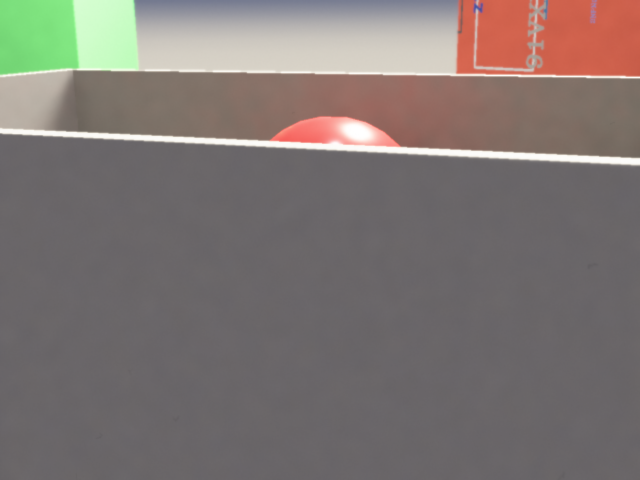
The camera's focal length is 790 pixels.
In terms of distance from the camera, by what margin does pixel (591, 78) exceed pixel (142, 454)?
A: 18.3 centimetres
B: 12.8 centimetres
B
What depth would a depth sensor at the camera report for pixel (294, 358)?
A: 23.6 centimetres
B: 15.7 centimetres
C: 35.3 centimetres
B
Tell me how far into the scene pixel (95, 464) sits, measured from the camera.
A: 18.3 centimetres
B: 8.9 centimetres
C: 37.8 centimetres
A
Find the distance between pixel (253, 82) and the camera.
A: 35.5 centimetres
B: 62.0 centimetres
A
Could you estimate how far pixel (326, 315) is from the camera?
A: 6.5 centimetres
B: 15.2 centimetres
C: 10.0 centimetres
B
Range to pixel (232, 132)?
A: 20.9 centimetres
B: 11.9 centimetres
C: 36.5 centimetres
C
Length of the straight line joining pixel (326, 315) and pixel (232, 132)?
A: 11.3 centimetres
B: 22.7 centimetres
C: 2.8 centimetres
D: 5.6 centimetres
B
